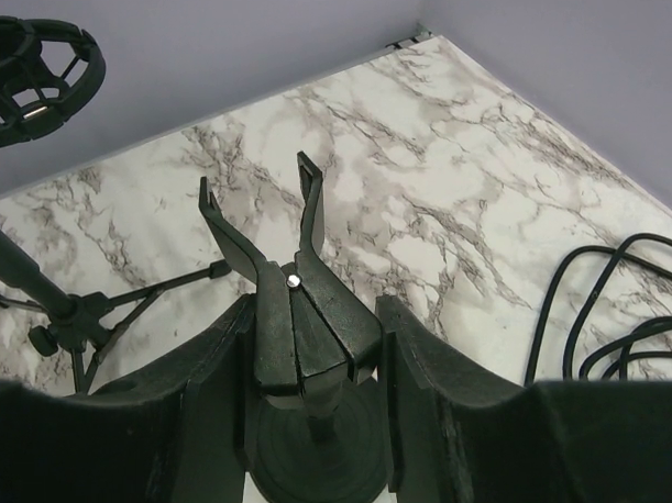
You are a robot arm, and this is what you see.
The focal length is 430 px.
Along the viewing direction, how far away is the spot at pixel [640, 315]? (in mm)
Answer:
368 millimetres
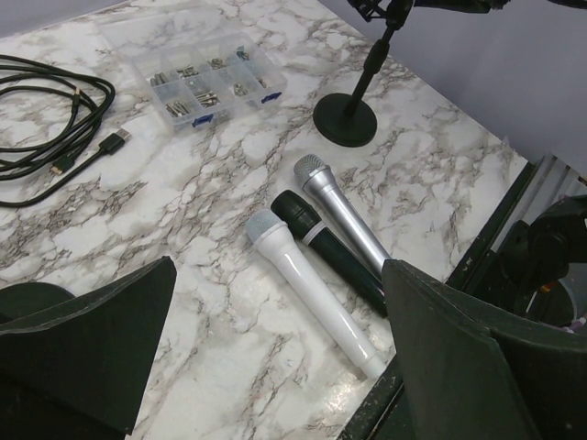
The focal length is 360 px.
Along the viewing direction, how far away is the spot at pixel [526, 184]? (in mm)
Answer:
639 millimetres
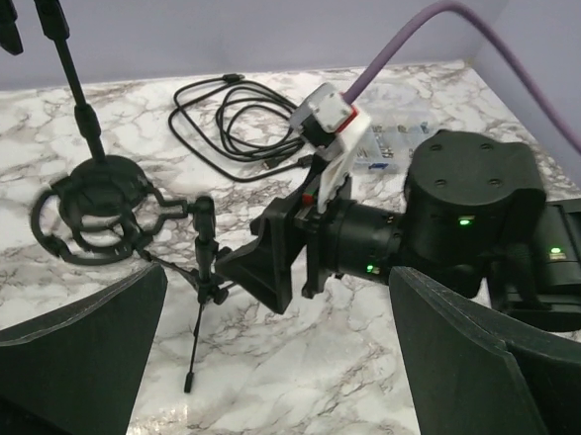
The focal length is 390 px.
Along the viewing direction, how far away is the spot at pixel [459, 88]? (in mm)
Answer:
918 millimetres
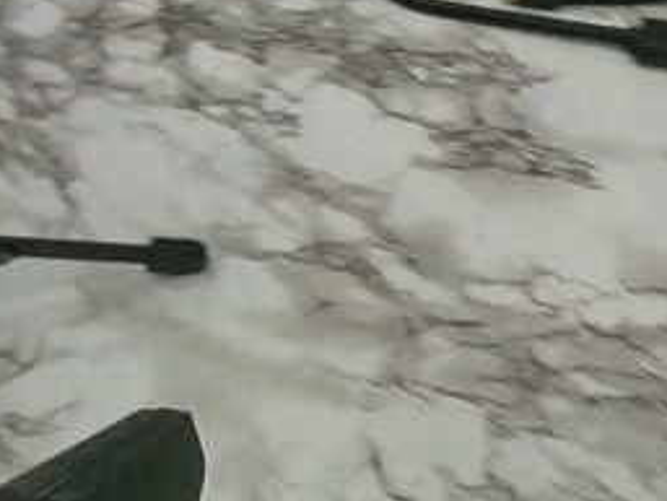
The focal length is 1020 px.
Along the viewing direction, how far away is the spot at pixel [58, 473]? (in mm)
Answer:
119 millimetres
